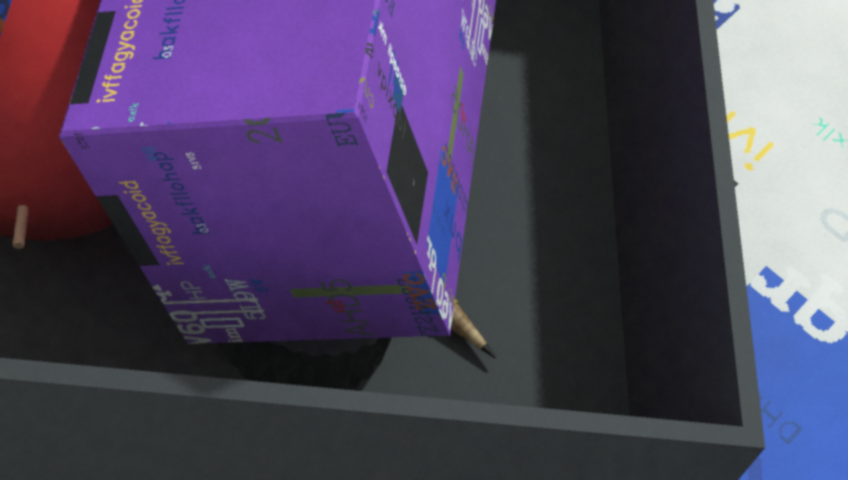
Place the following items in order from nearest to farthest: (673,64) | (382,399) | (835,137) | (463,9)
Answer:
(382,399) < (463,9) < (673,64) < (835,137)

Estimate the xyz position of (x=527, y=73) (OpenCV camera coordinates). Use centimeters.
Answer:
(3.0, -4.8, 52.9)

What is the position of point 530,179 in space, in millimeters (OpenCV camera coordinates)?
(29, -17, 509)

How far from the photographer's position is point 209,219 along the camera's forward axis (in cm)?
38.6

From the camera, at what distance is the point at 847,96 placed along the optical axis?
21.81 inches

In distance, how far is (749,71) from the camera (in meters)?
0.551

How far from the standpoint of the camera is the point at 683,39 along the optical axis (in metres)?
0.465

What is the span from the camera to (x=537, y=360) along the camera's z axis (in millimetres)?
479

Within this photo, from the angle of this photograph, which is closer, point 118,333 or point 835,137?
point 118,333

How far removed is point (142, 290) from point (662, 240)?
0.430 ft

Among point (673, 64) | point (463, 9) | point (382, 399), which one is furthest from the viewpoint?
point (673, 64)

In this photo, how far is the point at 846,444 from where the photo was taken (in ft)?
1.604

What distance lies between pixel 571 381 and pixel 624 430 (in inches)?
3.49

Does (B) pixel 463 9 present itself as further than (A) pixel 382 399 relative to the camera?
Yes

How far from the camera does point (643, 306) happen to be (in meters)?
0.474

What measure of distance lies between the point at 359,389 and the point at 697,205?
0.096 metres

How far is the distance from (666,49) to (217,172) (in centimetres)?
15.3

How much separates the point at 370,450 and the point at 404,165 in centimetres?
6.2

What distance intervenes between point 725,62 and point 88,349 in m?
0.213

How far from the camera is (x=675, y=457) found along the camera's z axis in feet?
1.306

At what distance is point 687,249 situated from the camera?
17.50 inches

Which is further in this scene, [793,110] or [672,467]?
[793,110]

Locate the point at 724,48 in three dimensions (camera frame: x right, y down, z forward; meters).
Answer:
(0.090, -0.057, 0.554)
